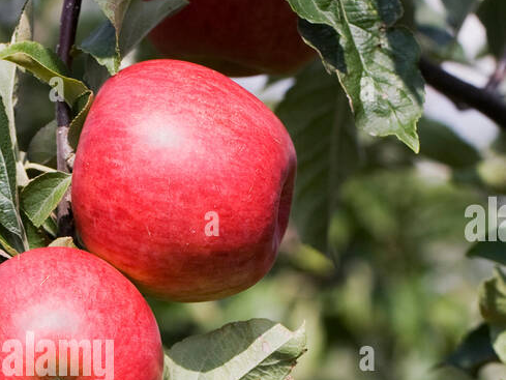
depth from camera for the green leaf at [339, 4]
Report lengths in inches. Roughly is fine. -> 24in
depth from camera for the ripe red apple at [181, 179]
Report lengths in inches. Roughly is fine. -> 23in
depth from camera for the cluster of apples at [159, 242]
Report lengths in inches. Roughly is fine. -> 23in
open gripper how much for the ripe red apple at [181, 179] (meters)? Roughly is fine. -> 0.08m
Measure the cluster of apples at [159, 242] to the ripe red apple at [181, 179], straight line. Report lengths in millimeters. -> 20mm
